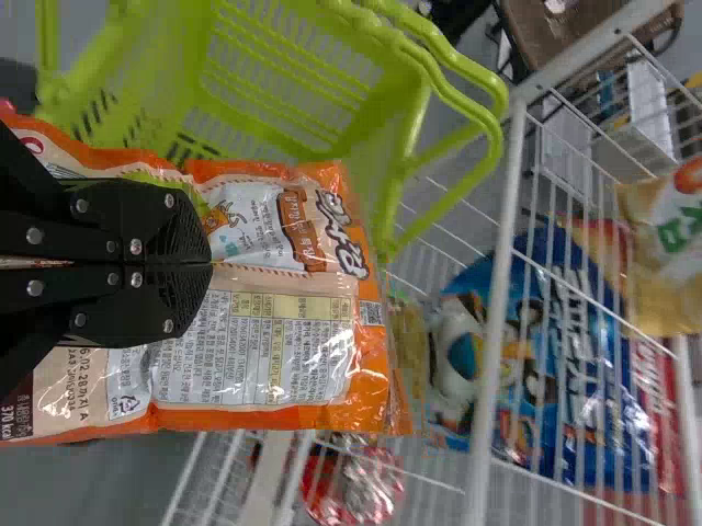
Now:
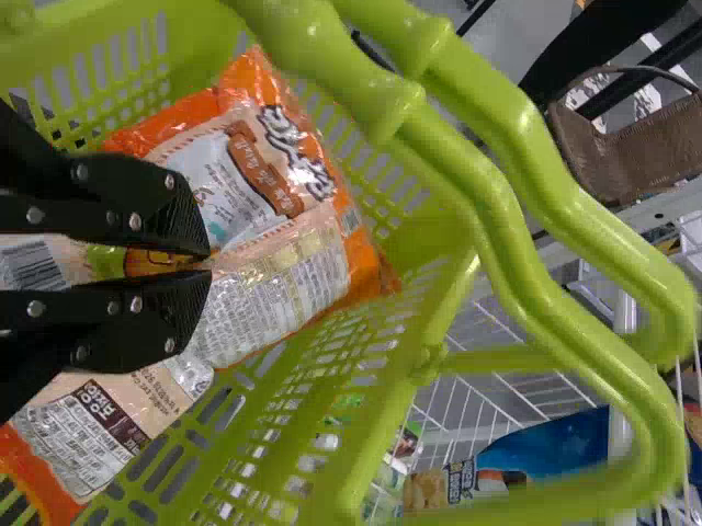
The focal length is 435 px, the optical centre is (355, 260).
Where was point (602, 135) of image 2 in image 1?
[555, 15]
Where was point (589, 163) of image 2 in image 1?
[541, 46]
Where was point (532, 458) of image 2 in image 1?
[478, 282]
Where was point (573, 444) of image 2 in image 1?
hidden
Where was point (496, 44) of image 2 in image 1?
out of view
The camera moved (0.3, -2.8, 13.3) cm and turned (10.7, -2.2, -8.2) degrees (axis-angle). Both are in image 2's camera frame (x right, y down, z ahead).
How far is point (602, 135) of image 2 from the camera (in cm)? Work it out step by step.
In image 1: (555, 15)
Lens distortion: small
Corrected for the turn = (555, 15) rotated by (-10.7, 2.2, 8.2) degrees = (585, 138)
Parallax in x = 585 − 602 = -17 px
Pixels from centre = 585 − 355 = 230 px
Depth = (focal length × move right − pixels from centre × move ahead) ÷ parallax = (435 × 0.3 − 230 × 13.3) ÷ (-17) = (130.5 − 3059) ÷ (-17) = -2928.5 ÷ (-17) = 172.3 cm
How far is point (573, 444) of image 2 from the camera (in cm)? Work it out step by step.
In image 1: hidden, so can't triangulate
Depth ≈ 35.8 cm
